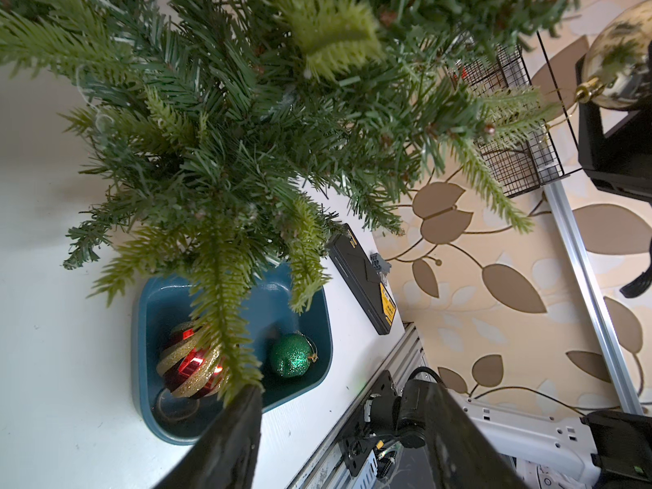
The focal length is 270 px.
Question: Drawing a vertical line through the green ornament, how many of the shiny gold bauble and the green ornament lie strictly to its left in the picture: none or one?
a: none
b: one
Answer: a

Question: If you packed items into a bag while scanning the picture left to right, would the shiny gold bauble go in after the green ornament?
a: yes
b: no
Answer: a

Question: If you slide a card upward over the picture from the bottom, which of the shiny gold bauble or the green ornament disappears later?
a: the shiny gold bauble
b: the green ornament
Answer: a

Question: Would the shiny gold bauble lead if the shiny gold bauble and the green ornament got reeled in toward the camera together?
a: no
b: yes
Answer: b

